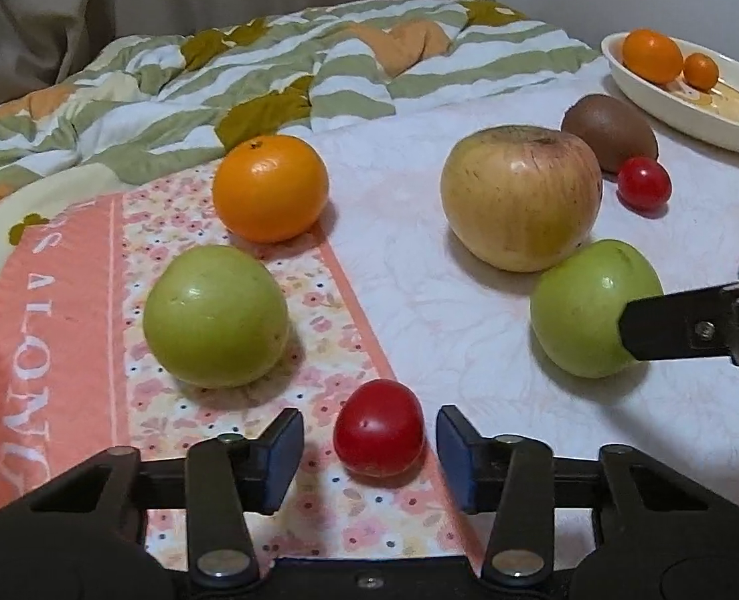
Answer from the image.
From the viewpoint of this photo, the spot at pixel <317, 83> is 718 mm away.
From the viewpoint of this photo, the spot at pixel <661, 524> is 64 mm away.
From the viewpoint of this photo, the spot at pixel <513, 279> is 224 mm away.
From the viewpoint of this photo, the spot at pixel <152, 440> is 179 mm away.
From the viewpoint of this photo, the spot at pixel <466, 491> is 107 mm away.
From the viewpoint of this photo, the spot at pixel <326, 109> is 629 mm away.
The spot at pixel <381, 397> sits 160 mm from the camera.
Taking depth into account, the spot at pixel <466, 491> and the spot at pixel <381, 397> are 58 mm apart.
